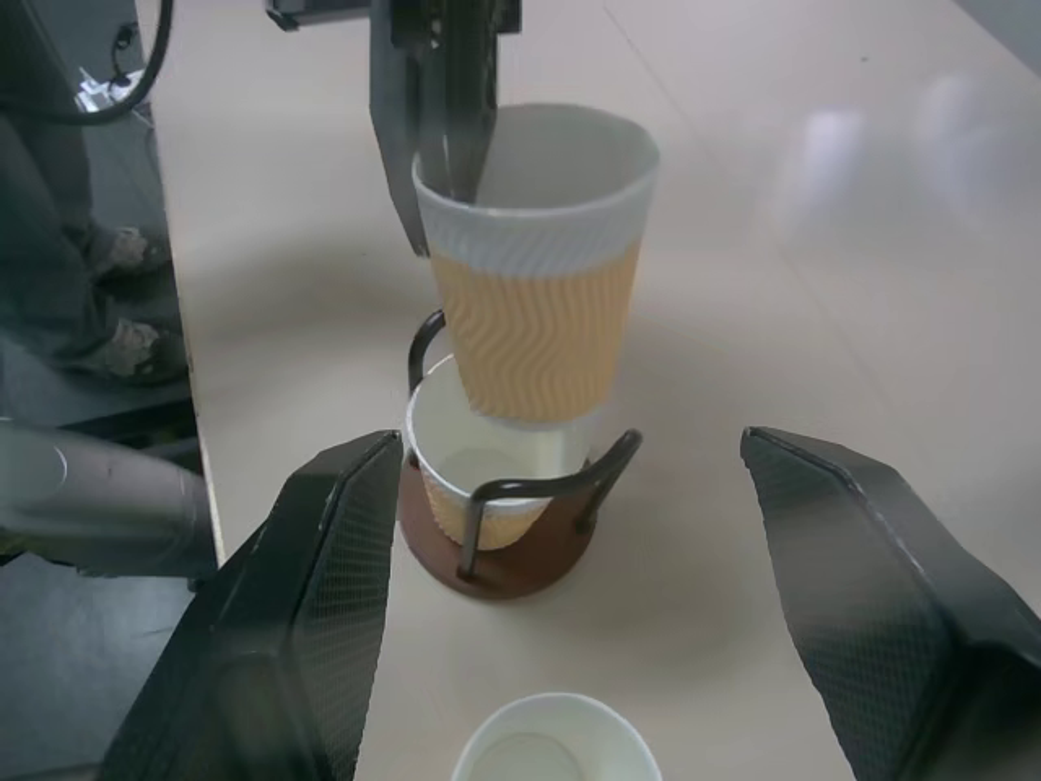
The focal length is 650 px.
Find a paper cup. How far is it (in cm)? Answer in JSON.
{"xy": [532, 261], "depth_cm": 16.5}
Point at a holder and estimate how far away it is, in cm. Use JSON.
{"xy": [514, 570], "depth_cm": 30.7}
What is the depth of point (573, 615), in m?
0.304
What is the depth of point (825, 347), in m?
0.404
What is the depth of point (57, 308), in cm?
94.9
